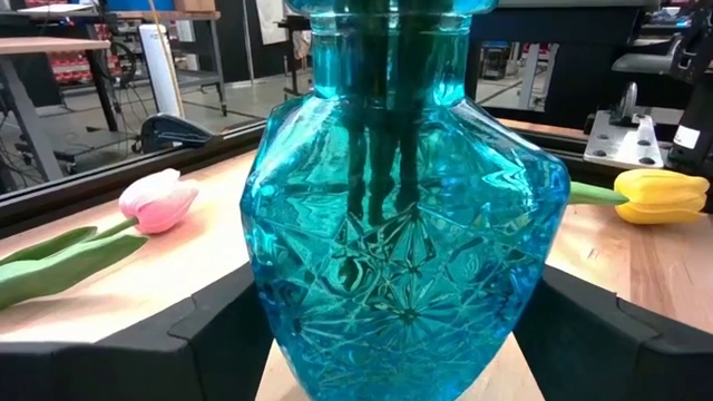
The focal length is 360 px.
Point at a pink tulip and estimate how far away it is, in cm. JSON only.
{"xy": [158, 201], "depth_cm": 21.3}
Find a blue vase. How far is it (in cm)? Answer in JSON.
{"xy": [402, 212], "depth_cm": 7.1}
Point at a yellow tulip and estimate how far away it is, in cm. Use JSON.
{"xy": [660, 195], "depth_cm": 21.6}
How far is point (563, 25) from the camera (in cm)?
55.4
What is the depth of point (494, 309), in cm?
8.4
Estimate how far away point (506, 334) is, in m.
0.09
